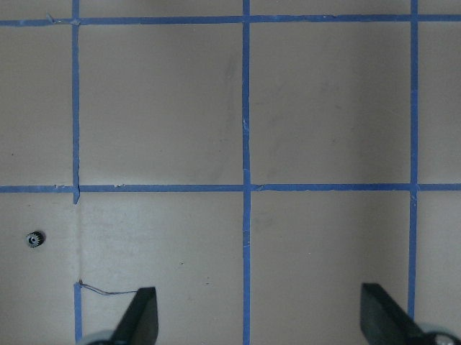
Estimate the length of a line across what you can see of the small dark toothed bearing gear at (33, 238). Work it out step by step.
Real span ≈ 2.5 cm
Endpoints: (27, 242), (43, 234)
Span in the image = sqrt((43 - 27)^2 + (242 - 234)^2) = 18 px
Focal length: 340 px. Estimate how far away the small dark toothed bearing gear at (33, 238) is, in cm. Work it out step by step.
Distance from the camera = focal length * real span / span in the image = 340 * 2.5 / 18 = 47.2 cm
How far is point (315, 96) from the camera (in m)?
0.47
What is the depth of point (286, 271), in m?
0.48
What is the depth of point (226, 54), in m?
0.47
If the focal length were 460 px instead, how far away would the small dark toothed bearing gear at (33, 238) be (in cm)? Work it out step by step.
Distance from the camera = focal length * real span / span in the image = 460 * 2.5 / 18 = 63.9 cm
